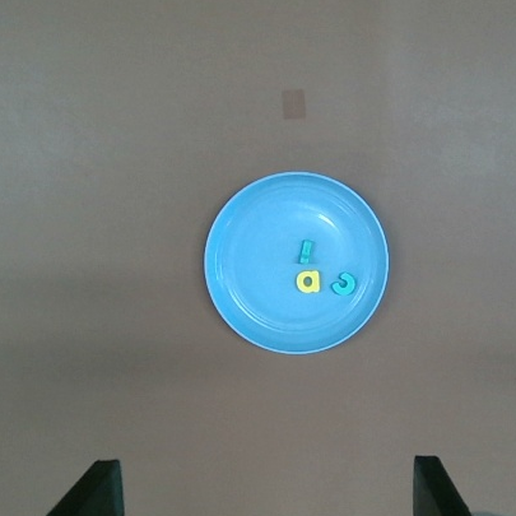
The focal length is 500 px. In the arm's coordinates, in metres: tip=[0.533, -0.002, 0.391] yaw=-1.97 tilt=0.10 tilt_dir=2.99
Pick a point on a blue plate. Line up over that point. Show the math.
Blue plate: at (296, 251)
Going straight down, the gripper lands at: (284, 274)
Gap right in the image: about 0.014 m
Gap up in the image: about 0.026 m
Image right, in the arm's axes = (cos(yaw), sin(yaw)) = (cos(-1.97), sin(-1.97)) = (-0.389, -0.921)
Image up, in the arm's axes = (-sin(yaw), cos(yaw)) = (0.921, -0.389)
Move = gap right * image right + gap up * image up = 0.014 * (-0.389, -0.921) + 0.026 * (0.921, -0.389) = (0.018, -0.023) m
Target = tip + move = (0.533, -0.002) + (0.018, -0.023) = (0.551, -0.025) m
Length of the move = sqrt(0.018^2 + (-0.023)^2) = 0.029 m
Lined up already (within 0.02 m)? 0.029 >= 0.02, so no
